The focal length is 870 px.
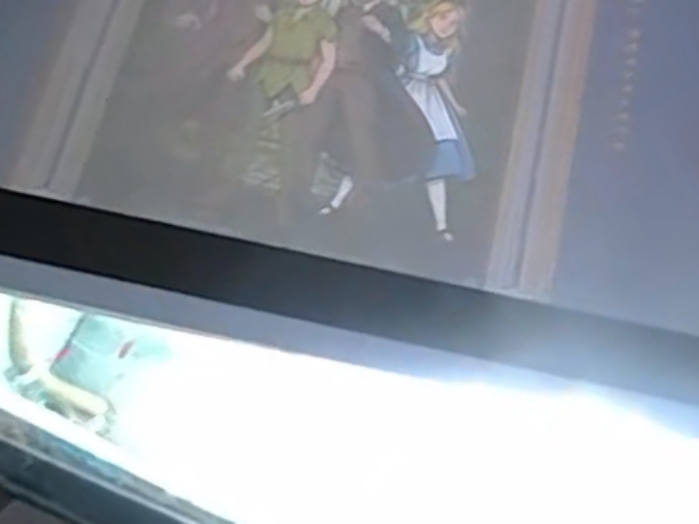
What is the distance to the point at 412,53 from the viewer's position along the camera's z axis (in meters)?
0.324

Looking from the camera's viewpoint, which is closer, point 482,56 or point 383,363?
point 383,363

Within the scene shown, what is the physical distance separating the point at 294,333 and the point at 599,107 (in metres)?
0.140

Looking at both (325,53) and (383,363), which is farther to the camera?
(325,53)

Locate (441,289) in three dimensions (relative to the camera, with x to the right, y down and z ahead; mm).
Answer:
(32, 9, 296)

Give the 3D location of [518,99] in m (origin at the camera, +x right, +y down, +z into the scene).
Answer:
(0.064, -0.061, 0.319)

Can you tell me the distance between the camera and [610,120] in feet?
1.039

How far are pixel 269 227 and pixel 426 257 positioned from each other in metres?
0.055

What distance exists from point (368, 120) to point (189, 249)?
0.079 meters

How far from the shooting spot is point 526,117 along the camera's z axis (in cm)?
31.6

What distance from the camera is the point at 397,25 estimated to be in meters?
0.329

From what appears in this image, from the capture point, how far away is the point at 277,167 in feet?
1.020

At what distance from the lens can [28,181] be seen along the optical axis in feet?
1.031

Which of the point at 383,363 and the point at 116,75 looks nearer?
the point at 383,363

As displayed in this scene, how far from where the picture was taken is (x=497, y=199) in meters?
0.305

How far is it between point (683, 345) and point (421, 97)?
12.7 cm

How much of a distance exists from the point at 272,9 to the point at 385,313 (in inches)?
5.00

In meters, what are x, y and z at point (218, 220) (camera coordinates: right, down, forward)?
(-0.045, -0.015, 0.306)

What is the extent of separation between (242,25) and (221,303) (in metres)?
0.109

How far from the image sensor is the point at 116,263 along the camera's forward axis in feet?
0.997

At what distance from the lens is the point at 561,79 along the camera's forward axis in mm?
320
